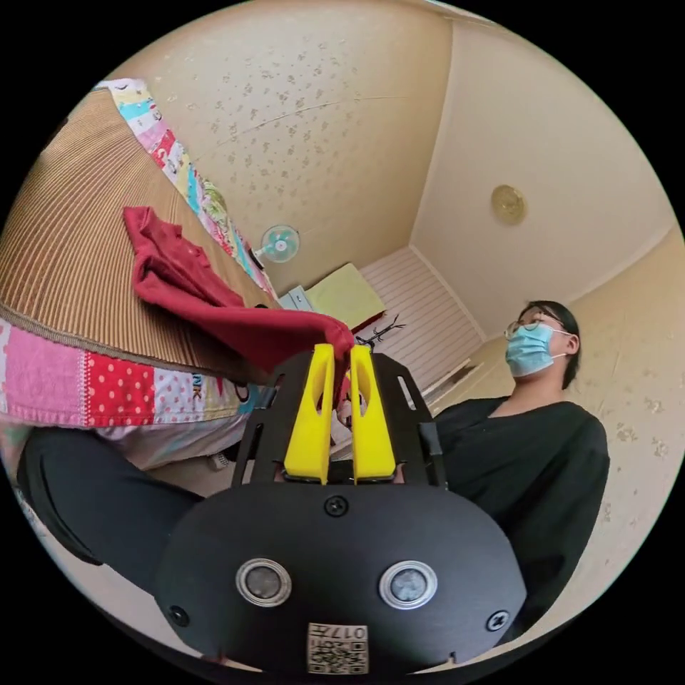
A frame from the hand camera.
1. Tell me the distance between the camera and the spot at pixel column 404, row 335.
11.3ft
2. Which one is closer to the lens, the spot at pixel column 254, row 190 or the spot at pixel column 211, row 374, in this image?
The spot at pixel column 211, row 374
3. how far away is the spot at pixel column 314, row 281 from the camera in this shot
11.2ft
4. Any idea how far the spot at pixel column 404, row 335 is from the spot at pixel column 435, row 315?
2.3ft
